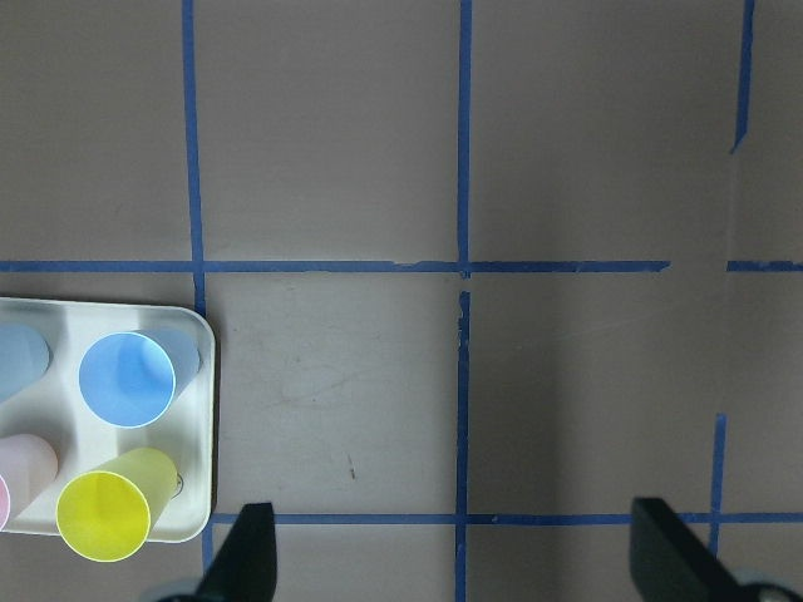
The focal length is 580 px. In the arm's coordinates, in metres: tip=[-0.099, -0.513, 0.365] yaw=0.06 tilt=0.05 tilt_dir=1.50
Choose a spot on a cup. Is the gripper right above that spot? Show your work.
Cup: pixel (132, 373)
Where the gripper would land: (419, 338)
Error right in the picture ~ -0.250 m
Error up in the picture ~ -0.022 m
Picture right, in the arm's axes = (cos(yaw), sin(yaw)) = (cos(0.06), sin(0.06)) = (0.998, 0.060)
Picture up, in the arm's axes = (-sin(yaw), cos(yaw)) = (-0.060, 0.998)
Move = error right * picture right + error up * picture up = -0.250 * (0.998, 0.060) + (-0.022) * (-0.060, 0.998) = (-0.248, -0.037) m
Target = tip + move = (-0.099, -0.513) + (-0.248, -0.037) = (-0.347, -0.550) m
Length of the move = sqrt((-0.248)**2 + (-0.037)**2) = 0.251 m
Lined up (within 0.02 m)? 0.251 >= 0.02, so no
